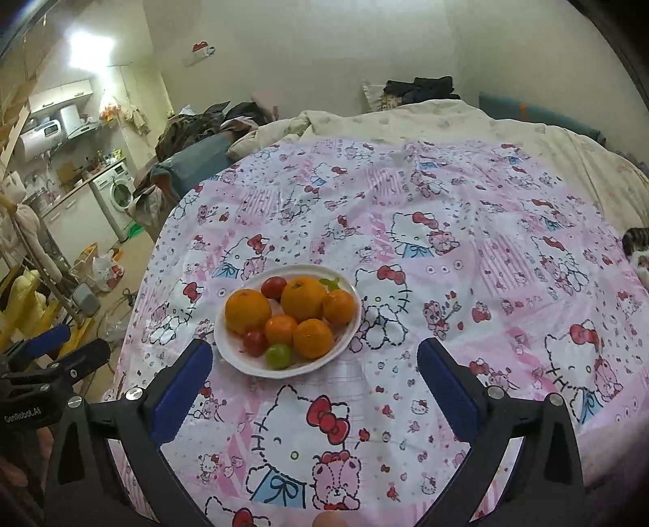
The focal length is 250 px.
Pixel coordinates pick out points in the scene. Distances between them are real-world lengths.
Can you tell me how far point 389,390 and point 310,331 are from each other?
10.6 centimetres

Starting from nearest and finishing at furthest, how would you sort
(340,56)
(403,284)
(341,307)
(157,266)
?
(341,307)
(403,284)
(157,266)
(340,56)

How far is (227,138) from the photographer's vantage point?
0.849 meters

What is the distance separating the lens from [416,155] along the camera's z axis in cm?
55.0

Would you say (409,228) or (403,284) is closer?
(403,284)

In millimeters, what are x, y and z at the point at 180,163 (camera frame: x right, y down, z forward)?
(-351, -280, 548)

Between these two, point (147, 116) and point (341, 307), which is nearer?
point (341, 307)

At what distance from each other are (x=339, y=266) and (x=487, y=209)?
1.030 feet

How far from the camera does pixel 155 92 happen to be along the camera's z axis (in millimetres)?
2279

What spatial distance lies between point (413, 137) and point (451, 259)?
0.754 m

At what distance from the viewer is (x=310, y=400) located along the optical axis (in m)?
0.243

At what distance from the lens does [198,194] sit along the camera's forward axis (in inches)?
22.45

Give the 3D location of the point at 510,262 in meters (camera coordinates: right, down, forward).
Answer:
(0.292, -0.012, 0.289)

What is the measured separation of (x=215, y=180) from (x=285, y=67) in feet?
4.025

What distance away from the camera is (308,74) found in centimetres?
125.0

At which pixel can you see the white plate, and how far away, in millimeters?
[227, 345], 299 millimeters

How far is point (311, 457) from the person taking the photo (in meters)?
0.187

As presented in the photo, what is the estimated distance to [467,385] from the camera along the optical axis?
0.068 metres
